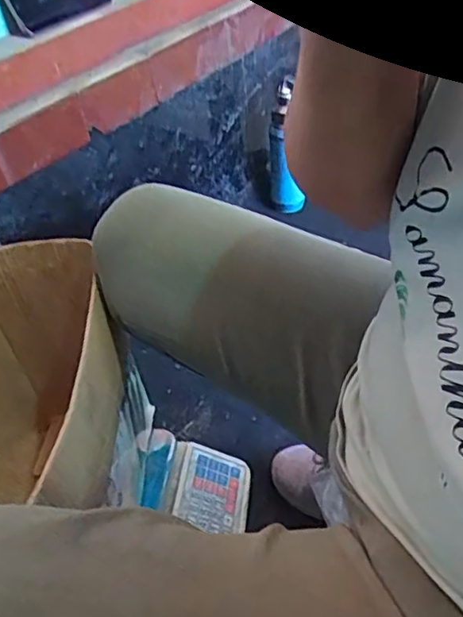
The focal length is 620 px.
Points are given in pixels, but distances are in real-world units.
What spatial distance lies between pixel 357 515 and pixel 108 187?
0.778m

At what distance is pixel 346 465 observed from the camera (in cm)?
36.9

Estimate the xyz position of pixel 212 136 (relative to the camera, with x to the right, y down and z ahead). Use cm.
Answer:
(-3.4, -31.6, 116.2)

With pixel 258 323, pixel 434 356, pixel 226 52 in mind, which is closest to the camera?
pixel 434 356

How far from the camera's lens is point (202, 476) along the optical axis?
757 mm

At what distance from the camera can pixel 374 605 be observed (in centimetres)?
28.8

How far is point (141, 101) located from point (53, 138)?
161mm

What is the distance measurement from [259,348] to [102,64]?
1.870 feet

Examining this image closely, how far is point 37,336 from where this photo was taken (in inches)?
28.34

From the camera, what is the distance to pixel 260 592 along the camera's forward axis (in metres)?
0.293

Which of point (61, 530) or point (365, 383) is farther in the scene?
point (365, 383)

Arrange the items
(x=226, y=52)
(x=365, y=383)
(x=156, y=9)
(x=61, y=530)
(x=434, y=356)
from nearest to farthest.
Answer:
(x=434, y=356)
(x=61, y=530)
(x=365, y=383)
(x=156, y=9)
(x=226, y=52)

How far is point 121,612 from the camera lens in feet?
0.879

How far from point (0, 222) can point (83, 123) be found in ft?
0.580

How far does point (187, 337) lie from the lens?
1.693ft

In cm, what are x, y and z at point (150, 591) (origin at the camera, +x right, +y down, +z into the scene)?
(-3.7, 13.1, 27.9)

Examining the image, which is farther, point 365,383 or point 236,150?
point 236,150

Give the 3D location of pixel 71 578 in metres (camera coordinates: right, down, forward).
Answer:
(-0.073, 0.122, 0.276)

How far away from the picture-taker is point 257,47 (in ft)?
3.784

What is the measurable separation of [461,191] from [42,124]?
2.281ft

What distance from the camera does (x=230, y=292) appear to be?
1.680 feet

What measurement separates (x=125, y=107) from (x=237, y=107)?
329 mm

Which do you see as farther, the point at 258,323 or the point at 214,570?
the point at 258,323
